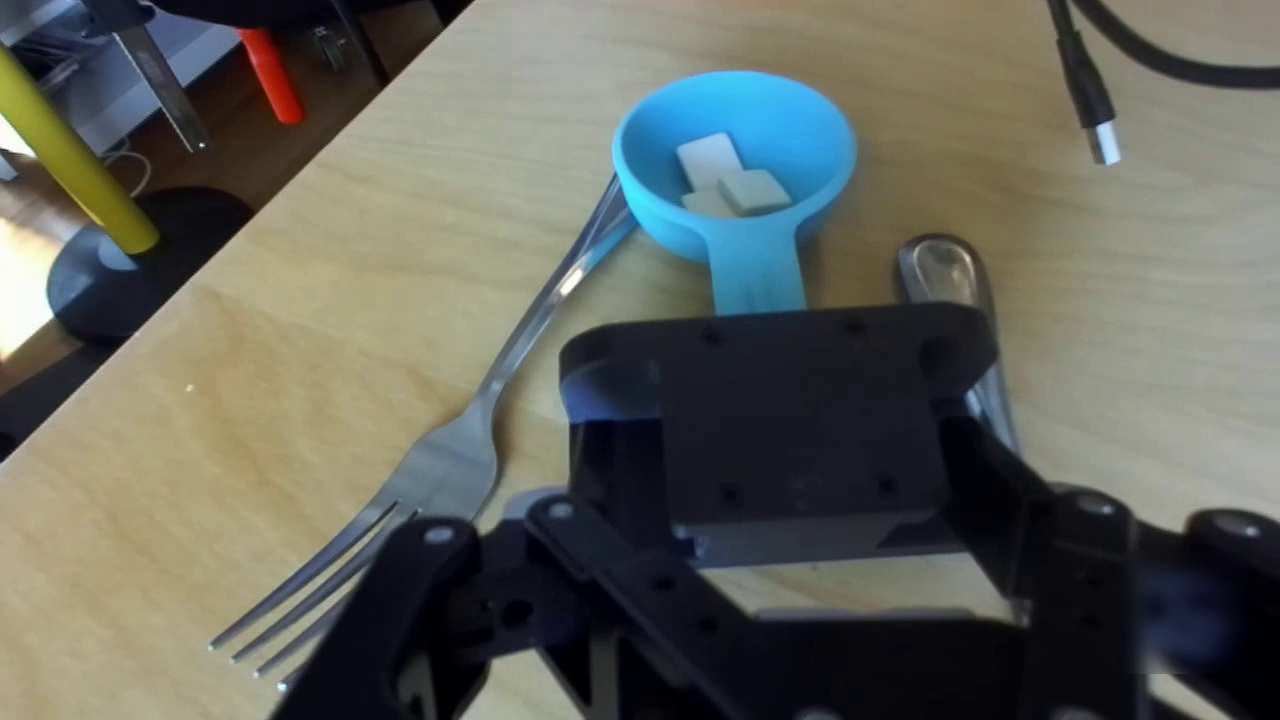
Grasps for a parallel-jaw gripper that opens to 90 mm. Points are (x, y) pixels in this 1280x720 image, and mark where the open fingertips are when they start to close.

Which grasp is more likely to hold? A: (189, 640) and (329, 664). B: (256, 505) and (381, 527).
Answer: A

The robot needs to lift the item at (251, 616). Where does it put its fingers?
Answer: [[227, 598], [329, 640]]

